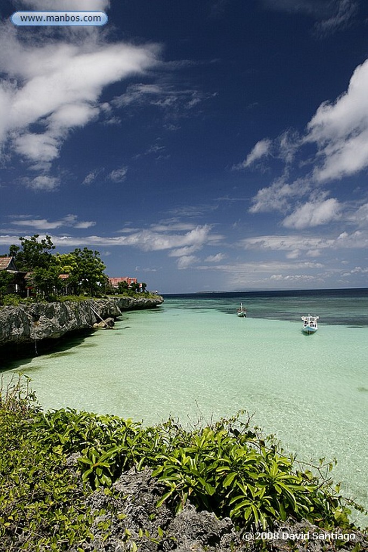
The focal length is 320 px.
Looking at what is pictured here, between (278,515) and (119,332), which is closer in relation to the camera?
(278,515)

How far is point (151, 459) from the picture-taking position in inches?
111

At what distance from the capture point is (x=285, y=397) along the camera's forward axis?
9.00 m

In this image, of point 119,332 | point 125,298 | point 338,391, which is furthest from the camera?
point 125,298

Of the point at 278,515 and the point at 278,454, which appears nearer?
the point at 278,515

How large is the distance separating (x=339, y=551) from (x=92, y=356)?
1436 cm

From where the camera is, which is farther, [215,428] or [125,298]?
[125,298]

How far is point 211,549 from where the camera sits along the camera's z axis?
215cm

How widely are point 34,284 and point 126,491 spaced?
1684cm

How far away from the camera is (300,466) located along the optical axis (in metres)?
5.21

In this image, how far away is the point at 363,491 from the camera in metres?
4.77

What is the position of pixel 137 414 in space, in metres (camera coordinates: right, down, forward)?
(-1.15, 3.42, 7.78)

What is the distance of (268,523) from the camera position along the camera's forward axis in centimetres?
222

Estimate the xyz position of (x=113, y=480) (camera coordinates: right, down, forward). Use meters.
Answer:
(-0.64, 1.87, 2.89)

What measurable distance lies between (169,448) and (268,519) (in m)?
1.14

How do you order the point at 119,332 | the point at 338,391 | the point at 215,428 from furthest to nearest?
the point at 119,332
the point at 338,391
the point at 215,428

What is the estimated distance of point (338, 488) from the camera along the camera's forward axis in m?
2.39

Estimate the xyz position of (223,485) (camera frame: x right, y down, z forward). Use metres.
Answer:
(0.29, 1.57, 2.36)

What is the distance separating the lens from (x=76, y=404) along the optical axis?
8.47 metres

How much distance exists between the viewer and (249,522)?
2.27 meters

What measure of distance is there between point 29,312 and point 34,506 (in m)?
13.7

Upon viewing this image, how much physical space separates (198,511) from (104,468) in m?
0.97

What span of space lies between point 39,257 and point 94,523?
30.0m
